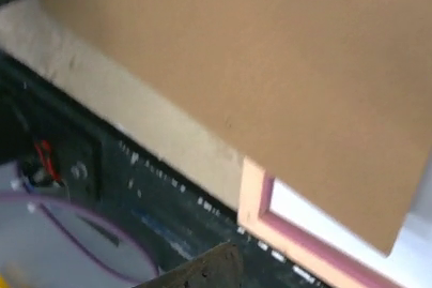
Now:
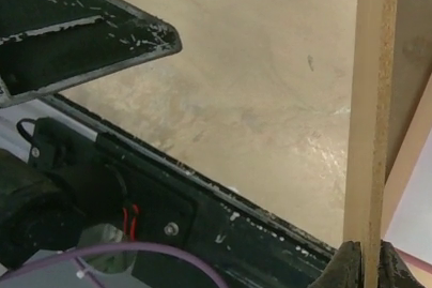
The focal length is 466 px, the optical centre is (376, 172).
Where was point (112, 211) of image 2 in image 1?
[13, 150]
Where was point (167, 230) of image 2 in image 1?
[75, 173]
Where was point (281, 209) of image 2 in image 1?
[170, 154]
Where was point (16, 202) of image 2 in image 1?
moved
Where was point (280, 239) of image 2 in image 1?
[181, 188]
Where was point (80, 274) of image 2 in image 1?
[31, 207]
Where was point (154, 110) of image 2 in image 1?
[26, 30]
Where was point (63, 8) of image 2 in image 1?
moved
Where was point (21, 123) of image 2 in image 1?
out of view
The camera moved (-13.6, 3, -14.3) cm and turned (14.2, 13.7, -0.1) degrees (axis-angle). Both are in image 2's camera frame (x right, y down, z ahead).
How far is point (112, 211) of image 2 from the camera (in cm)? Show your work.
Same point in image 1: (13, 150)
Lens distortion: too large to triangulate
Depth ≈ 44.8 cm
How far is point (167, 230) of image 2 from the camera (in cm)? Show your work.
Same point in image 1: (75, 173)
Lens distortion: small
Corrected for the turn = (75, 173) rotated by (-14.2, -13.7, 0.1) degrees = (-133, 305)
Parallax in x = -133 − 167 = -300 px
Pixels from centre = -133 − 376 = -509 px
Depth = (focal length × move right − pixels from centre × move ahead) ÷ parallax = (466 × (-13.6) − (-509) × (-14.3)) ÷ (-300) = (-6337.6 − 7278.7) ÷ (-300) = -13616.3 ÷ (-300) = 45.4 cm
